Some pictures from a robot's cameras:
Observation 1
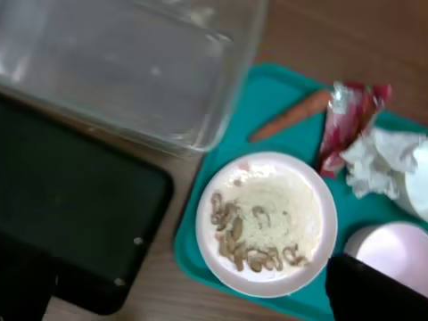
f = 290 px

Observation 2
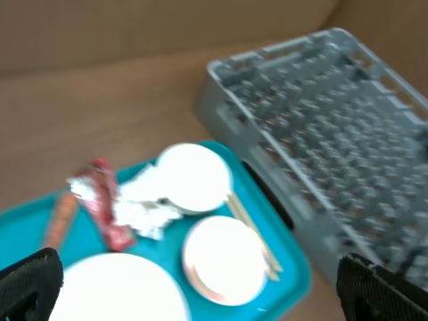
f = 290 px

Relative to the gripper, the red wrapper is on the left.
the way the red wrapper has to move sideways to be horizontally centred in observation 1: left.
